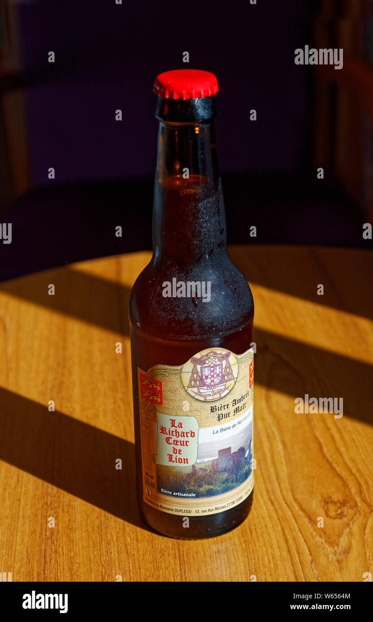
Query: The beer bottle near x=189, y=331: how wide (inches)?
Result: 2.4in
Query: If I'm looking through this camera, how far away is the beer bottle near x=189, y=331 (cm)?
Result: 53.7cm
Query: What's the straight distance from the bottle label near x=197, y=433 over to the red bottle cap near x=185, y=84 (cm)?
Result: 17.6cm
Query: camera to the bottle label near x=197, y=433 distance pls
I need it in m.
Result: 0.541m
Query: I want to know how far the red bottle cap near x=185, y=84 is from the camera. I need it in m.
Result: 0.497m
